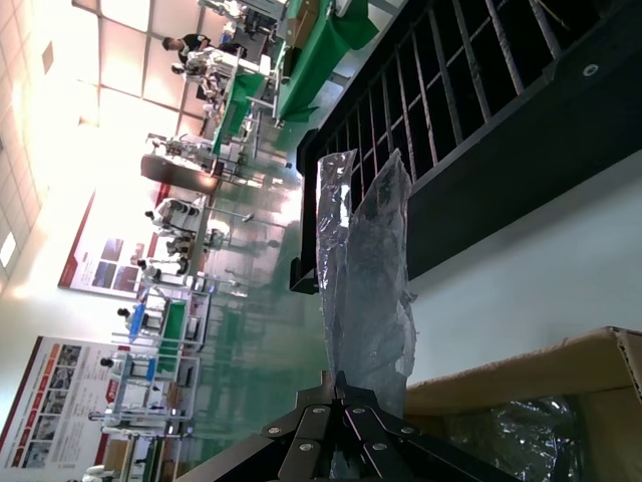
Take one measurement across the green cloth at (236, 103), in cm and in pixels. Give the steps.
Actual size ≈ 130.6 cm
Endpoints: (212, 153), (251, 73)
Size in pixels = sqrt((251 - 212)^2 + (153 - 73)^2) = 89 px
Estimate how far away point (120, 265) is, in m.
6.955
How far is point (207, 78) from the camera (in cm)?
584.3
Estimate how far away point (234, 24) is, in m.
6.142
